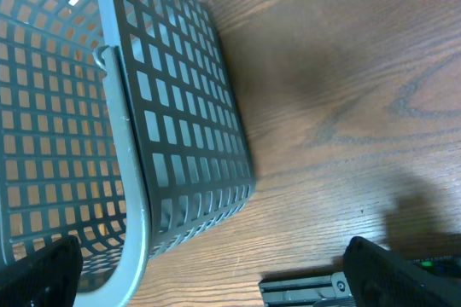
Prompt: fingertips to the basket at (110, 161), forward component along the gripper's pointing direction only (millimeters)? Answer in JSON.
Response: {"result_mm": 356}

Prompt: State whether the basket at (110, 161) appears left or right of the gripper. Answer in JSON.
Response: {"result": "left"}

